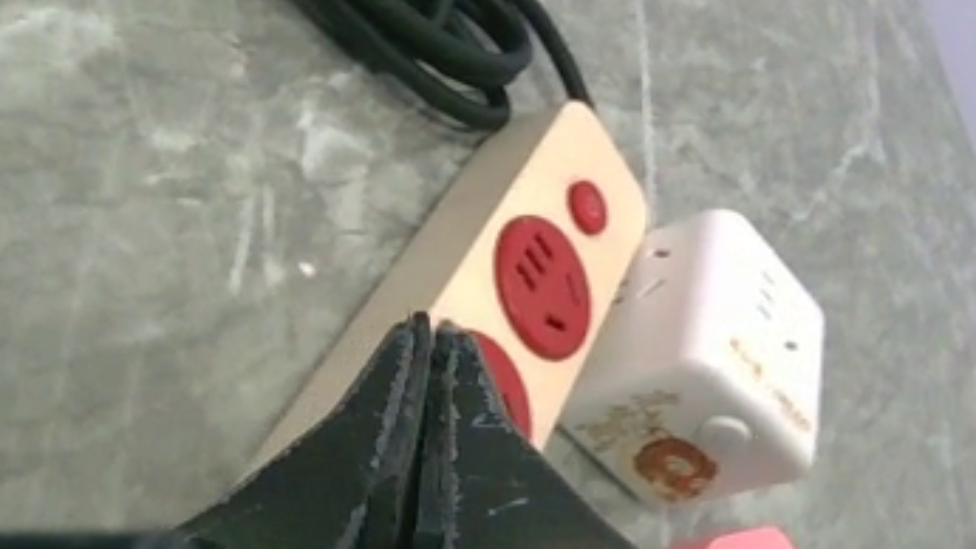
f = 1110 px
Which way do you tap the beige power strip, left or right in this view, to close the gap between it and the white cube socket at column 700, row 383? right
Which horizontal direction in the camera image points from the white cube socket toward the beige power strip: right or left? left
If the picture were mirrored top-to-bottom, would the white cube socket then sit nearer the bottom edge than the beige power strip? no
